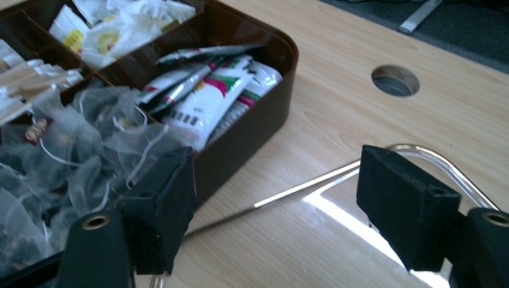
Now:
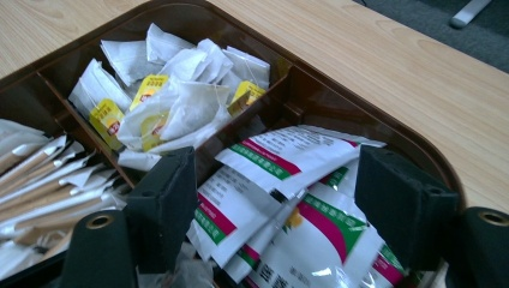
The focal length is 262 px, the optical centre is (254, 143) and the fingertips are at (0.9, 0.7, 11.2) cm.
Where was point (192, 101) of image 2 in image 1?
[137, 28]
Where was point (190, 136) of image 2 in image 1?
[133, 44]
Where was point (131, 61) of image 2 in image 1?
[94, 8]
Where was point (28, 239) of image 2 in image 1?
[15, 94]
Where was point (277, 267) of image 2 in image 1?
[186, 109]
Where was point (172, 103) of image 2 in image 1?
[122, 27]
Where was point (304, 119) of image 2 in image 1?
[221, 44]
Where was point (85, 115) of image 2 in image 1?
[59, 43]
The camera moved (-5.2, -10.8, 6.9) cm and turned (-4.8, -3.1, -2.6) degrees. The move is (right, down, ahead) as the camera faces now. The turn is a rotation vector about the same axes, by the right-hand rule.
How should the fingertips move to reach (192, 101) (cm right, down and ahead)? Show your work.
Match in image 1: (137, 28)
Lens distortion: small
Without the rotation = (137, 28) rotated by (4.8, 3.1, 2.6) degrees = (155, -1)
Shift in y = -1 - 101 = -102 px
Pixels from centre = -1 - 143 = -144 px
Depth = (focal length * move down - pixels from centre * move ahead) / shift = (262 * (-10.8) - (-144) * 6.9) / (-102) = (-2829.6 - (-993.6)) / (-102) = -1836 / (-102) = 18.0 cm
Right of the camera = (x - centre x) * depth / focal length = (192 - 254) * 18.0 / 262 = -4.3 cm
Down from the camera = (y - centre y) * depth / focal length = (101 - 143) * 18.0 / 262 = -2.9 cm
From the fingertips = (right, down, depth) - fingertips = (-4.3, -2.9, 18.0) - (0.9, 0.7, 11.2) = (-5.2, -3.6, 6.8) cm
Would closing now pinch that exact spot? no
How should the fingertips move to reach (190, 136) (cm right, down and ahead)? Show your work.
Match in image 1: (133, 44)
Lens distortion: small
Without the rotation = (133, 44) rotated by (4.8, 3.1, 2.6) degrees = (151, 15)
Shift in y = 15 - 136 = -121 px
Pixels from centre = 15 - 143 = -128 px
Depth = (focal length * move down - pixels from centre * move ahead) / shift = (262 * (-10.8) - (-128) * 6.9) / (-121) = (-2829.6 - (-883.2)) / (-121) = -1946.4 / (-121) = 16.1 cm
Right of the camera = (x - centre x) * depth / focal length = (190 - 254) * 16.1 / 262 = -3.9 cm
Down from the camera = (y - centre y) * depth / focal length = (136 - 143) * 16.1 / 262 = -0.4 cm
From the fingertips = (right, down, depth) - fingertips = (-3.9, -0.4, 16.1) - (0.9, 0.7, 11.2) = (-4.8, -1.1, 4.9) cm
Would closing now pinch that exact spot? no
